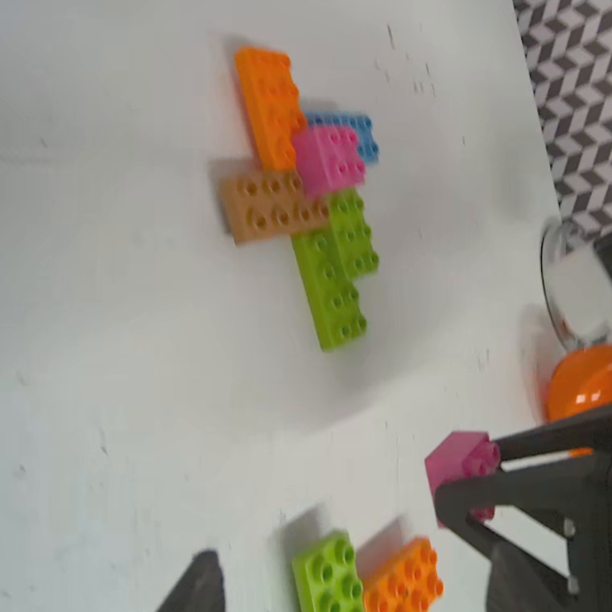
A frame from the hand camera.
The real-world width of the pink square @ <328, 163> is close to 37 millimeters.
